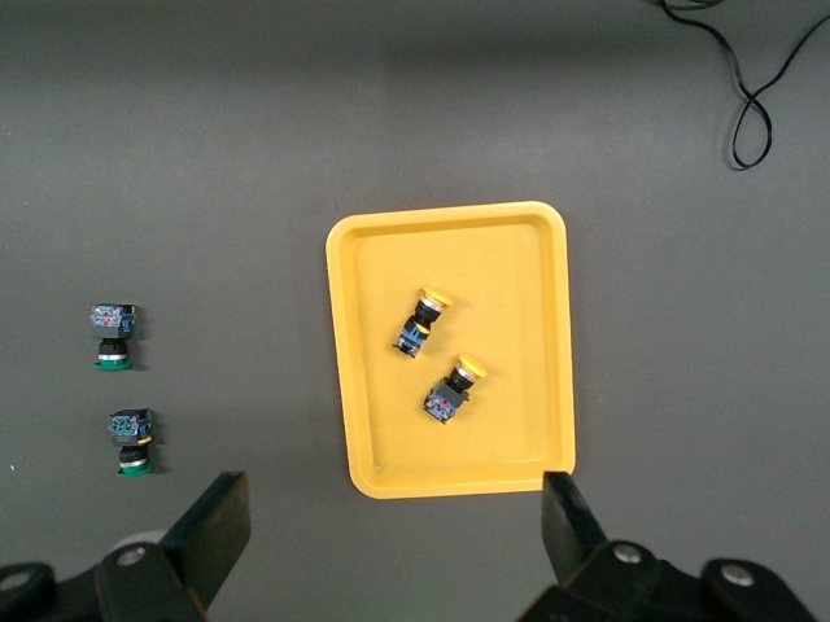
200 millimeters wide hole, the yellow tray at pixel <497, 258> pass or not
no
